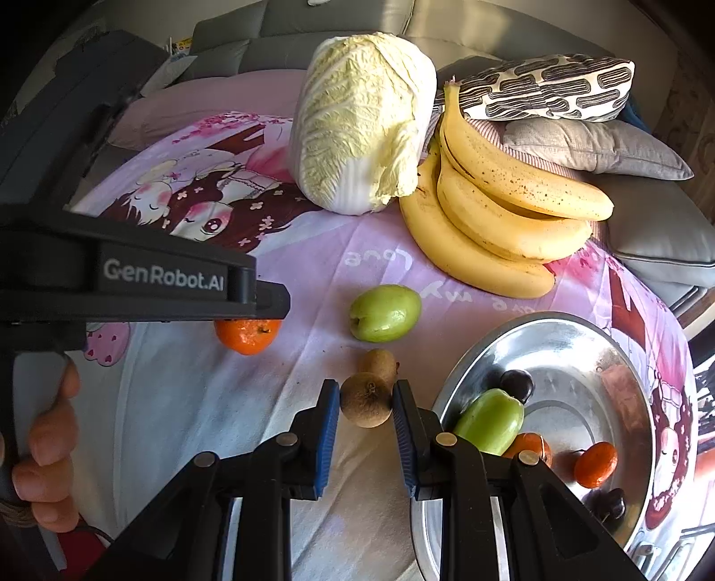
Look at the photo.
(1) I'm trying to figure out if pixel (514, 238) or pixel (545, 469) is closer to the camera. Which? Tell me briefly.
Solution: Of pixel (514, 238) and pixel (545, 469), the one in front from the camera's view is pixel (545, 469).
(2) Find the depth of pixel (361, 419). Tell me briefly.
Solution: Relative to the camera, pixel (361, 419) sits at a depth of 11.8 centimetres.
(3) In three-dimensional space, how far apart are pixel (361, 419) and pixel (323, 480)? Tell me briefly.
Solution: The actual distance between pixel (361, 419) and pixel (323, 480) is close to 4.8 centimetres.
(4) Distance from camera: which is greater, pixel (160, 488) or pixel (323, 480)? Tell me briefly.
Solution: Out of pixel (160, 488) and pixel (323, 480), the one further from the camera is pixel (160, 488).
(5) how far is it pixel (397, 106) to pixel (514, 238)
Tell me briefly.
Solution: The distance of pixel (397, 106) from pixel (514, 238) is about 12.6 centimetres.
